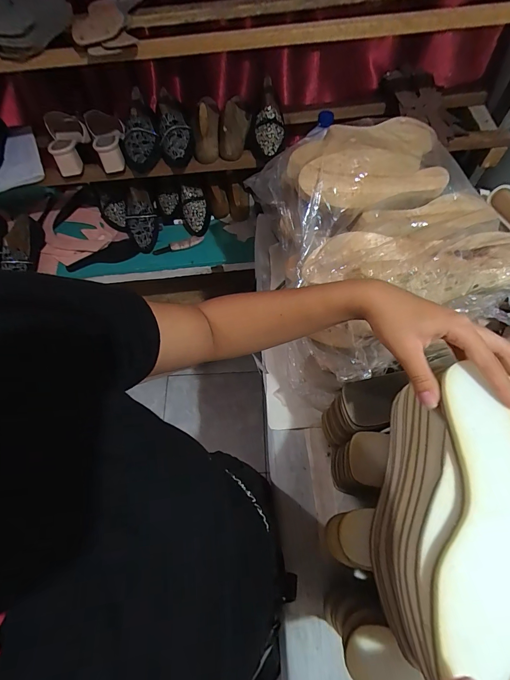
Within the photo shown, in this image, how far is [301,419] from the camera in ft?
1.821

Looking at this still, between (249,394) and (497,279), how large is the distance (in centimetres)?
117.5

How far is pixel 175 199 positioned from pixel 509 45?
95.4 centimetres

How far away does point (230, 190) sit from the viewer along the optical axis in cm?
97.5

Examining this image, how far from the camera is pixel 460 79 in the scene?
94.9 centimetres

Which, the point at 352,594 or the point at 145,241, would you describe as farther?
the point at 145,241

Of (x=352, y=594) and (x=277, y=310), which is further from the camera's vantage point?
(x=352, y=594)

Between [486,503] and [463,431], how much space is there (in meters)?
0.052

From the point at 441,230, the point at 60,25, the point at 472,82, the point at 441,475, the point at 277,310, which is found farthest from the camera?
the point at 472,82

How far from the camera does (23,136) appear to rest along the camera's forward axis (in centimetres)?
88.2

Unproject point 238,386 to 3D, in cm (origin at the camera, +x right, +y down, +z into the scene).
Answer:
(-7.2, 20.3, 147.0)

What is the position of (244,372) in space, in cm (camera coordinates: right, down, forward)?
(-4.3, 14.1, 144.9)

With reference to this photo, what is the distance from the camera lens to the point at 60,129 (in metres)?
0.876

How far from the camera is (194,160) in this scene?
0.821 meters

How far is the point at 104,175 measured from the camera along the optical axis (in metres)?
0.833

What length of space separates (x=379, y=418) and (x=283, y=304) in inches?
7.12

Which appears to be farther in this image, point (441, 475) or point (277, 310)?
point (277, 310)

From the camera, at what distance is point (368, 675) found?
0.976 ft

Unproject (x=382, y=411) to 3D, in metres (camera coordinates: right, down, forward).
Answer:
(0.151, 0.085, 0.399)

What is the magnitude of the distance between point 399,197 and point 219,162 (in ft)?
1.669

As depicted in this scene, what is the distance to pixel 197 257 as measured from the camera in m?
0.953

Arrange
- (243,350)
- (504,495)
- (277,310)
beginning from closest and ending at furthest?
(504,495), (277,310), (243,350)

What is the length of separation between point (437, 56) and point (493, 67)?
17.1 centimetres
